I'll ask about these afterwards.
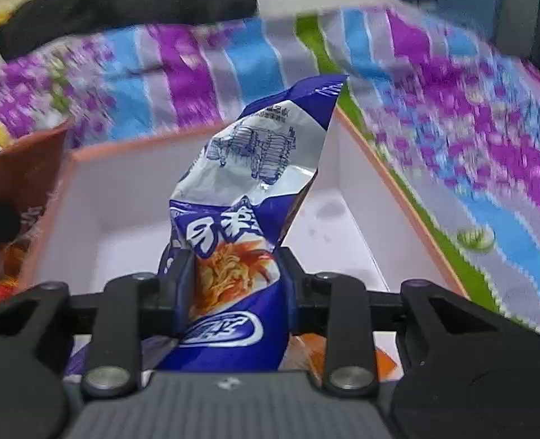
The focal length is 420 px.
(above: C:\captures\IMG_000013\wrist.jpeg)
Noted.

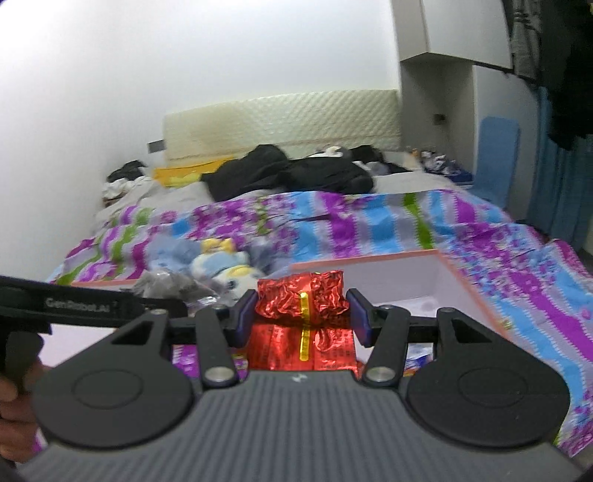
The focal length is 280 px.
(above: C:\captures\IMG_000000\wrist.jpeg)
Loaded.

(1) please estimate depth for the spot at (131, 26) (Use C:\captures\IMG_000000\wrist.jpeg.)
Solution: Roughly 155.7 centimetres.
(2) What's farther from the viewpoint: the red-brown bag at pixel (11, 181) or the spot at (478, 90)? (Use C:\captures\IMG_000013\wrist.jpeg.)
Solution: That's the spot at (478, 90).
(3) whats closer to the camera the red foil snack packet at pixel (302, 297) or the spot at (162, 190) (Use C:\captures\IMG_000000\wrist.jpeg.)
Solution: That would be the red foil snack packet at pixel (302, 297).
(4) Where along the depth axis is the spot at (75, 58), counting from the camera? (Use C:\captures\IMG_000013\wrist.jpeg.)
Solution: 66.4 centimetres from the camera.
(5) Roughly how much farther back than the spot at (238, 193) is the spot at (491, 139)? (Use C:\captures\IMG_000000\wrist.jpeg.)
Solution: Around 39.2 centimetres, I think.
